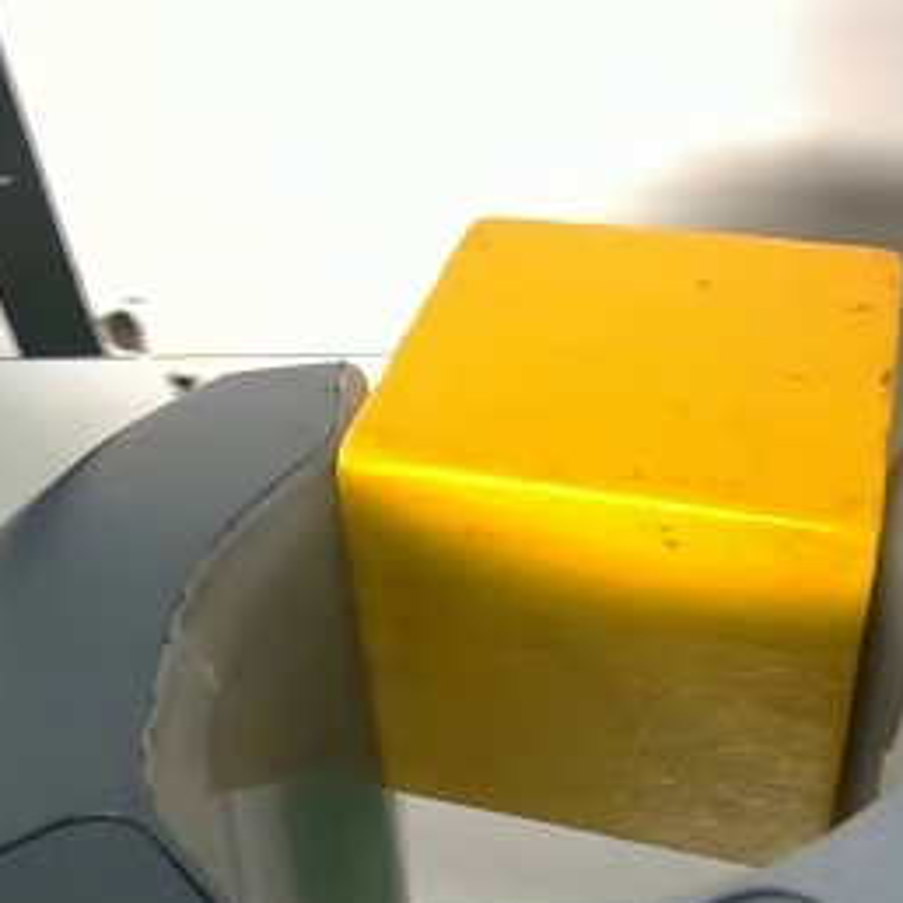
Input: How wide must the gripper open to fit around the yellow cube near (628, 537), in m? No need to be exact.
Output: Maybe 0.04 m.
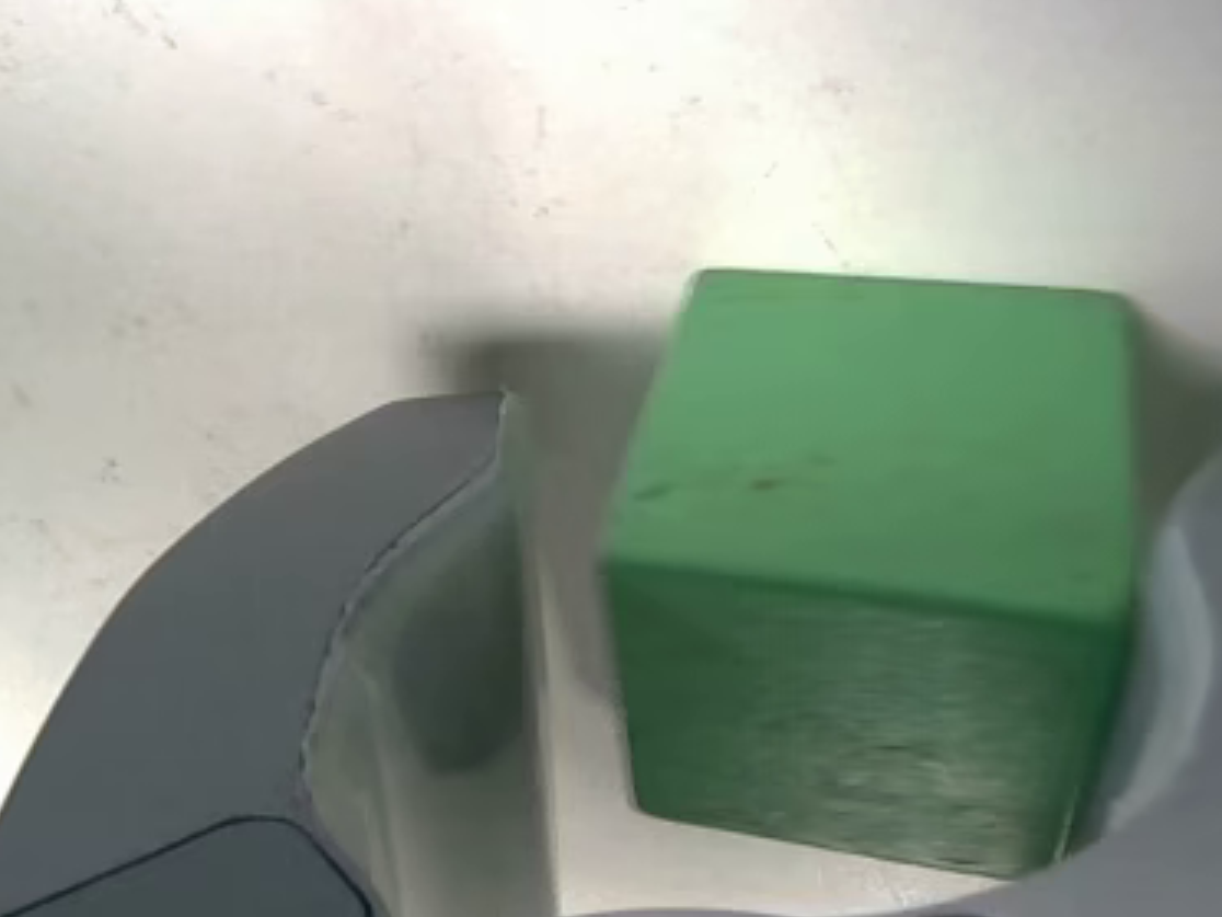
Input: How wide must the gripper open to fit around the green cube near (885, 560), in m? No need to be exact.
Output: Maybe 0.04 m.
